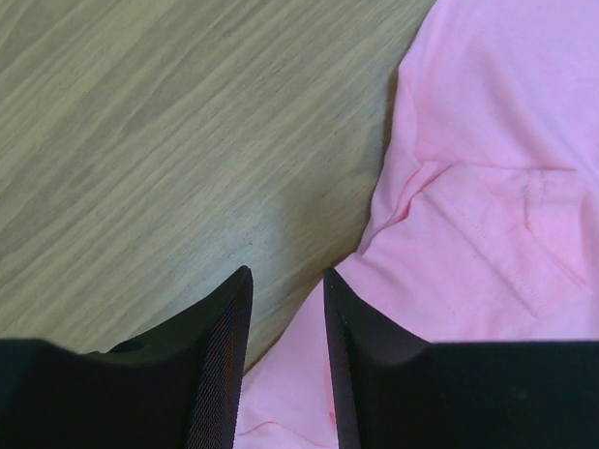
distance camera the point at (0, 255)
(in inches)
8.6 inches
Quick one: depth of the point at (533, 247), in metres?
0.186 metres
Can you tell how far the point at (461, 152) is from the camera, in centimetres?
18.7 centimetres
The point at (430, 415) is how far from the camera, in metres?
0.037 metres
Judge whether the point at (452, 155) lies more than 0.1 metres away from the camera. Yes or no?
yes
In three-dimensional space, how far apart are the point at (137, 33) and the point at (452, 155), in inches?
6.8 inches
